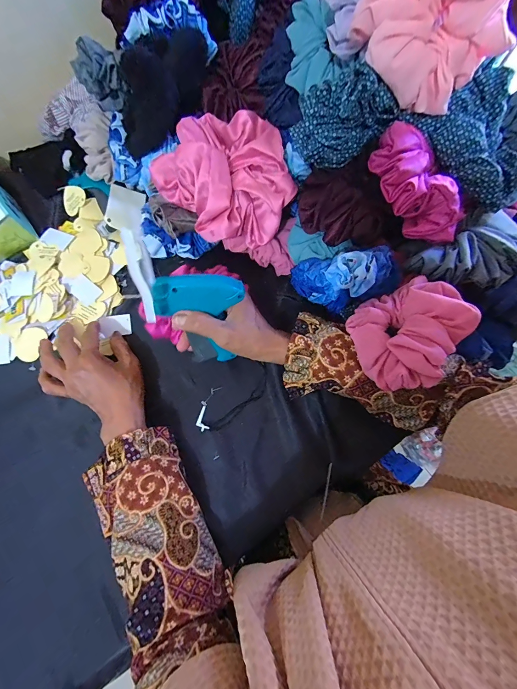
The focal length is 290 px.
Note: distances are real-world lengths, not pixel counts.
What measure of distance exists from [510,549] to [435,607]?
0.058m

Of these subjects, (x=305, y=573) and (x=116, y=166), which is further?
(x=116, y=166)

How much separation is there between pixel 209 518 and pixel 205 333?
0.216 meters

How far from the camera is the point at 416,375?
29.0 centimetres

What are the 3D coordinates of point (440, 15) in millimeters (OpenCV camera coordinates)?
(157, -283, 253)

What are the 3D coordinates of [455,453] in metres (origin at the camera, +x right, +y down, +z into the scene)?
(0.199, 0.111, 0.297)

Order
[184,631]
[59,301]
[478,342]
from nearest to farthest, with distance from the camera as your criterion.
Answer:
[184,631] → [478,342] → [59,301]

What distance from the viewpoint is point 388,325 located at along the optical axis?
1.048ft

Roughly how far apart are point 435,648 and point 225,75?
618mm

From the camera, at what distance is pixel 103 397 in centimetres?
33.4

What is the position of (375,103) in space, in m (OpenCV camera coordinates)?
(0.112, -0.231, 0.282)

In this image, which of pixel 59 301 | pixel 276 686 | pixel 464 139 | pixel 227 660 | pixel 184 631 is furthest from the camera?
pixel 59 301

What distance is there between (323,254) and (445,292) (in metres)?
0.141

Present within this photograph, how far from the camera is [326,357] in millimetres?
333

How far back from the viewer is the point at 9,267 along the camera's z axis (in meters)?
0.432

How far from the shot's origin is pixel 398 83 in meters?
0.269

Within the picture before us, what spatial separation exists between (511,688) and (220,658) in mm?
200

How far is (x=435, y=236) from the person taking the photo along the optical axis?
319mm

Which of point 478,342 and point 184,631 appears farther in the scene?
point 478,342

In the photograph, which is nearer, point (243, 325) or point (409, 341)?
point (409, 341)

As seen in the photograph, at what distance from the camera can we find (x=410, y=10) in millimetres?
247

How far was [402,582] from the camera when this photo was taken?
207 millimetres

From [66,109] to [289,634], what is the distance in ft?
2.473
